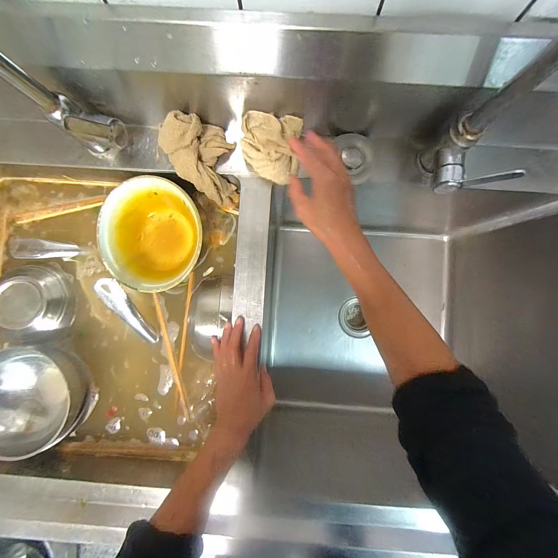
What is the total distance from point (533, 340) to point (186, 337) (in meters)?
0.755

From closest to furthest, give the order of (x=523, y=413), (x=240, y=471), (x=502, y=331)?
(x=240, y=471)
(x=523, y=413)
(x=502, y=331)

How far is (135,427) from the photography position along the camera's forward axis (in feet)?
1.479

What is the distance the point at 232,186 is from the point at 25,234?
405 millimetres

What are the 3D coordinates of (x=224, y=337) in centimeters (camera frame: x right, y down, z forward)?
(-8.5, 9.2, 37.8)

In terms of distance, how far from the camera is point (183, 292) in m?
0.464

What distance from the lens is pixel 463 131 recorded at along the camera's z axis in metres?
0.311

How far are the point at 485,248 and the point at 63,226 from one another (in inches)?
36.27

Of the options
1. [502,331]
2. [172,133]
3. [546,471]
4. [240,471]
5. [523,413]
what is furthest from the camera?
[502,331]

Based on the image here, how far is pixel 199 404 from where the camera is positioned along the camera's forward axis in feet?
1.476

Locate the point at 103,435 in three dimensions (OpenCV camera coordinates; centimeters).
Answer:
(-32.5, 29.0, 44.9)

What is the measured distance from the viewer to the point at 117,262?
451 mm

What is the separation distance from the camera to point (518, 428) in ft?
1.639

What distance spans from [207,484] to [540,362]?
69.4 cm

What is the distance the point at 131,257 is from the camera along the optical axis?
0.466 m

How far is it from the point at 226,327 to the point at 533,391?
0.639m

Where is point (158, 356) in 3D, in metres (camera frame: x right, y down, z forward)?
(-0.227, 0.146, 0.458)

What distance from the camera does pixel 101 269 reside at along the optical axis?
0.466 m

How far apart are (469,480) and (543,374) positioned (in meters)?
0.500

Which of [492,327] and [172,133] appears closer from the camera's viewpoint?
[172,133]

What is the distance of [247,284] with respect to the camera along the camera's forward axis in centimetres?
39.3

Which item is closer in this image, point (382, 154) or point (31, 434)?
point (31, 434)

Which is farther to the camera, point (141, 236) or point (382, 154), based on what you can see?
point (382, 154)
